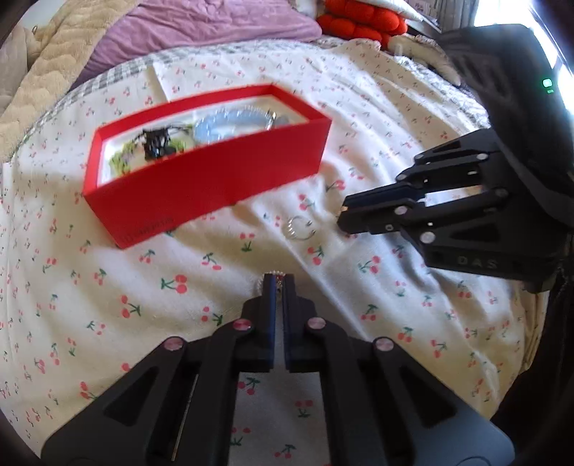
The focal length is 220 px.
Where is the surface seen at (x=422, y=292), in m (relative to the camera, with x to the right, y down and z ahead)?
(0.108, 0.050, 0.134)

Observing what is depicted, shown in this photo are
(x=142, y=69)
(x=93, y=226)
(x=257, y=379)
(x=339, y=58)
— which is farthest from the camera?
(x=339, y=58)

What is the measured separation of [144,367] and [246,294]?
79 millimetres

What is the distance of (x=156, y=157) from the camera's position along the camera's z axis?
0.439ft

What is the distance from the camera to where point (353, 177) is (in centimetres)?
18.8

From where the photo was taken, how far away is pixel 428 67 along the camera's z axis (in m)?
0.53

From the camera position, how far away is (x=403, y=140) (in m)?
0.25

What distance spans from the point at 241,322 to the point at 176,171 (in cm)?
8.9

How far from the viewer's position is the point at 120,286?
111 millimetres

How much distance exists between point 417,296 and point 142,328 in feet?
0.60

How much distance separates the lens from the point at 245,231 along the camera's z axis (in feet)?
0.48

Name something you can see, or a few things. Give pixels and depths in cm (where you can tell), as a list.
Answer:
- red box (204, 179): 13.1 cm
- beaded open ring (299, 229)

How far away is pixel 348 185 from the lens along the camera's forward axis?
181 mm

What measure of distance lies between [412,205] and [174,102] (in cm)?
19.8

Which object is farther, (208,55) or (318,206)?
(208,55)

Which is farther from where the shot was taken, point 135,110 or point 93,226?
point 135,110

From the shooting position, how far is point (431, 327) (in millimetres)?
115

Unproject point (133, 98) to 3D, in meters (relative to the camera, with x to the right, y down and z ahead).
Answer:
(-0.204, -0.181, 0.225)
